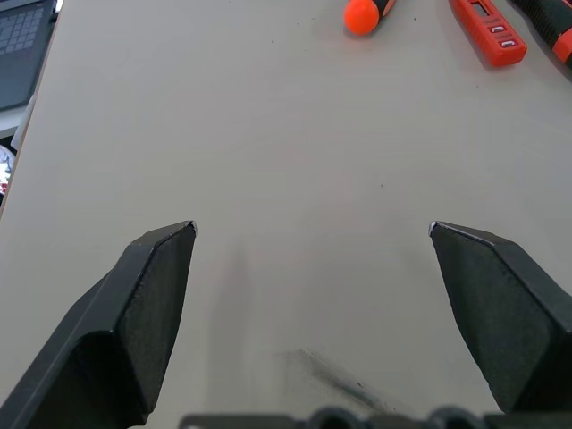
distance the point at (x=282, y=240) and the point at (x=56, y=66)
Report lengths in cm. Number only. 22.8
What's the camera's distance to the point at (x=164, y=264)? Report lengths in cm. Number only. 7.6
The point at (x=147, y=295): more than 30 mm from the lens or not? yes
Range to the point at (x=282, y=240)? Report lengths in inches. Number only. 5.9
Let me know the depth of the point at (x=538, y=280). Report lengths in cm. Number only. 6.5
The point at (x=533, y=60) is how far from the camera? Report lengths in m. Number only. 0.178
